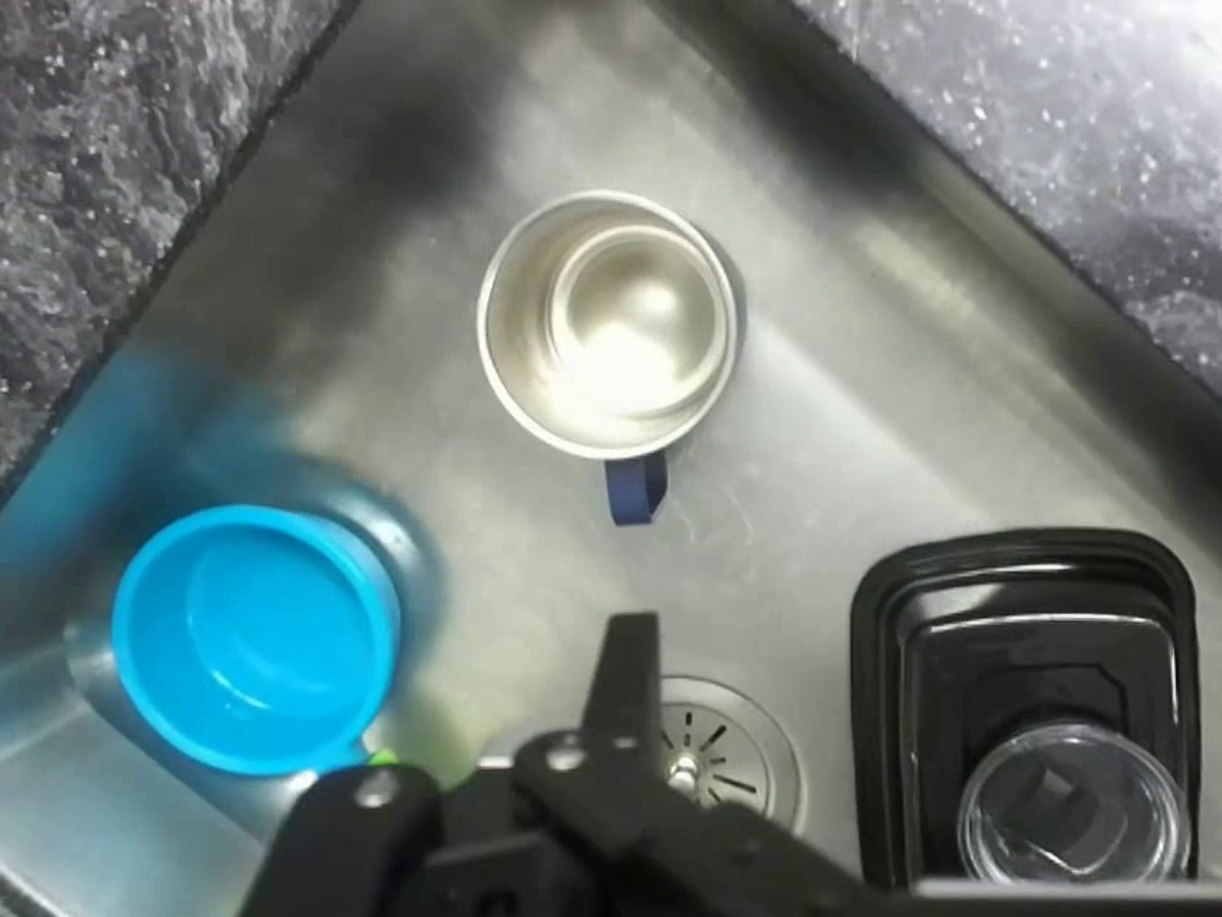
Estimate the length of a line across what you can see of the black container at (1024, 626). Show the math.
Real size: about 14.4 cm
Edges: (853, 715), (1196, 695)
Apparent size = sqrt((1196 - 853)^2 + (715 - 695)^2) = 344 px
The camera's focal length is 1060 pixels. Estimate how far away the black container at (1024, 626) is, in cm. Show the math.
Depth = focal length * real size / apparent size = 1060 * 14.4 / 344 = 44.4 cm
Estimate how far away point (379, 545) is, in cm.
48.8
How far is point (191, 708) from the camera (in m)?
0.484
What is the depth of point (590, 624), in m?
0.494
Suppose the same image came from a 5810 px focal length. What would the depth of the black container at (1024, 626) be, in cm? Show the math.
Depth = focal length * real size / apparent size = 5810 * 14.4 / 344 = 243.2 cm
